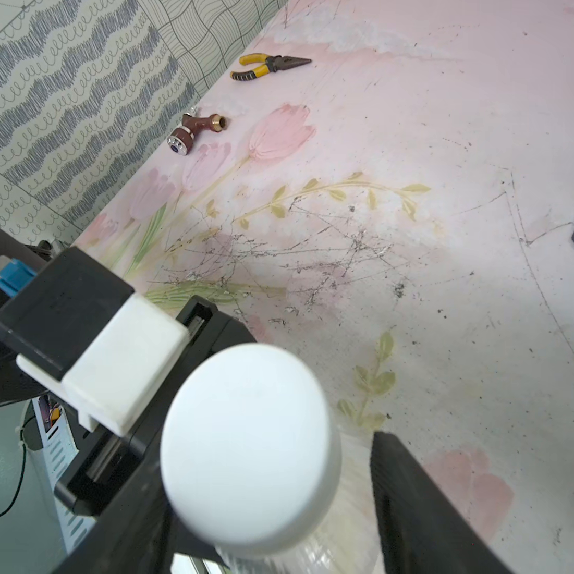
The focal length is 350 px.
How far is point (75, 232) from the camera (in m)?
0.691
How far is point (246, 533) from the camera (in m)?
0.063
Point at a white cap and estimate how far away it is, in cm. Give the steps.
Pixel: (249, 438)
Edge pixels: (163, 483), (332, 421)
Apparent span = sqrt((332 - 163)**2 + (483 - 421)**2) = 180 px
Physical span ~ 3.5 cm
Depth = focal length * physical span / apparent span = 350 * 3.5 / 180 = 6.8 cm
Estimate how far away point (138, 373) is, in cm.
9.7
